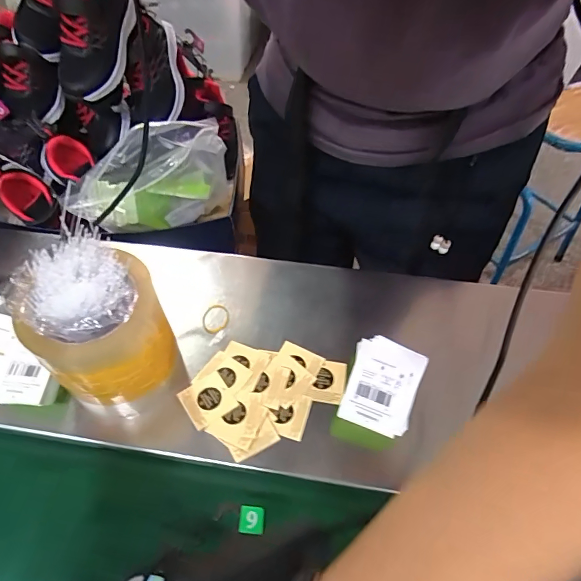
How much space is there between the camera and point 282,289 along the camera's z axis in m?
0.449

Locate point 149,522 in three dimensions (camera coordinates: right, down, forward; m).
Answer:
(-0.122, 0.201, 0.319)

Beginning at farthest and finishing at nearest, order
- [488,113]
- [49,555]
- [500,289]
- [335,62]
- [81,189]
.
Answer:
[500,289] → [81,189] → [488,113] → [49,555] → [335,62]

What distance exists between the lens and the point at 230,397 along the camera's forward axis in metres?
0.366

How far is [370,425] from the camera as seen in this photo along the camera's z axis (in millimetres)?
339

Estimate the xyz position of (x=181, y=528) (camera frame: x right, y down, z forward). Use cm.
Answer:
(-9.3, 20.5, 31.8)

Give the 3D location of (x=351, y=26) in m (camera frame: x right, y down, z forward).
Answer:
(0.029, -0.129, 0.222)

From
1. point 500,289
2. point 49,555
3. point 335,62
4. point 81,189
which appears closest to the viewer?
point 335,62

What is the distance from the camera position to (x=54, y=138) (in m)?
0.536

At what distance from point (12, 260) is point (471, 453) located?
73.3cm

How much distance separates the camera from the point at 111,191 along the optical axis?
0.484 meters

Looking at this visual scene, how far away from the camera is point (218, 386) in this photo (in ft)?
1.225

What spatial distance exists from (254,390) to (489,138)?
0.329 m

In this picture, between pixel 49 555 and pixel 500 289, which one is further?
pixel 500 289

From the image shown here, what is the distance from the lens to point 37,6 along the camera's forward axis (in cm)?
51.2

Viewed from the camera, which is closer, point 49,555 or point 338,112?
point 49,555

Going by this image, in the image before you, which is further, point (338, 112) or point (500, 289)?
point (500, 289)

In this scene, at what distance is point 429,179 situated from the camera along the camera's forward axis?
0.445m

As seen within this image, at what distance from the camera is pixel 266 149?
1.815 feet

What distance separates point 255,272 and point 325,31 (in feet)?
0.839

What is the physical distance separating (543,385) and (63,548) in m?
0.373

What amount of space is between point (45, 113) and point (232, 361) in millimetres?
435

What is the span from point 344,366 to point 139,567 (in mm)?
252
